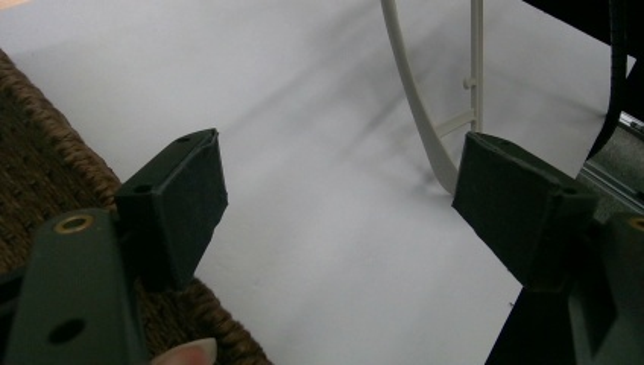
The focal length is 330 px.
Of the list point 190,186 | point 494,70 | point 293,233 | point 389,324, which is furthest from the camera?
point 494,70

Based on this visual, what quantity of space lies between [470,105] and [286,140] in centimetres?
19.9

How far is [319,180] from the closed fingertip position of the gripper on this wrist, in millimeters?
158

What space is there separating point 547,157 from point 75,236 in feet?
1.24

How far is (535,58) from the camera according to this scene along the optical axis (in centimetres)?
40.5

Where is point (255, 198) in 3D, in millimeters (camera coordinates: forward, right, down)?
(249, -50, 12)

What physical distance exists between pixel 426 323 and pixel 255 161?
0.17 metres

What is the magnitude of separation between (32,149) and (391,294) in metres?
0.28

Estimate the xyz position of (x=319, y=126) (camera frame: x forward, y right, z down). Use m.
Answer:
(0.293, -0.002, -0.049)

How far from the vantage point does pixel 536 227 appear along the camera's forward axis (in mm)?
77

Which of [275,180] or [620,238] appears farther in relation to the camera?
[275,180]

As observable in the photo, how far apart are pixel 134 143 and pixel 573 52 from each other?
1.716 ft

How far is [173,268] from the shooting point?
3.07 inches

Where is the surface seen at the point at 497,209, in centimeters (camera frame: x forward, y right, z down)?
(9.1, 4.9, 0.7)

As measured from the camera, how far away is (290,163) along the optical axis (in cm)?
26.9

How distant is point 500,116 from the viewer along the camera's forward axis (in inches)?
13.47

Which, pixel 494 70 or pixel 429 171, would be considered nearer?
pixel 429 171

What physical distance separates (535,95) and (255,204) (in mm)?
336

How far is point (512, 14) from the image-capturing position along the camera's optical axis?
447 mm

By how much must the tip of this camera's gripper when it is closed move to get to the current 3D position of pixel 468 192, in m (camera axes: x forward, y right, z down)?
(-0.003, 0.042, 0.008)

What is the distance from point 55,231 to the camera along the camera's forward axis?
6.9 cm

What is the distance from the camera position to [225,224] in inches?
9.25

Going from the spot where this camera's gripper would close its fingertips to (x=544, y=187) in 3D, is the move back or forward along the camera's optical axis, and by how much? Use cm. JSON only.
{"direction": "back", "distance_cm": 3.2}

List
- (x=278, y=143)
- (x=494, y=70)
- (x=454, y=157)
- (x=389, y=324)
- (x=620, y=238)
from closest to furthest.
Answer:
(x=620, y=238) → (x=389, y=324) → (x=278, y=143) → (x=454, y=157) → (x=494, y=70)

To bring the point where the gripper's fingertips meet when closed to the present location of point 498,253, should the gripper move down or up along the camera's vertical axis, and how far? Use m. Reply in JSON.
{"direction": "down", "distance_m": 0.024}

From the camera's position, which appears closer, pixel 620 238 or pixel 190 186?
pixel 620 238

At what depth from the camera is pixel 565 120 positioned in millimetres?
357
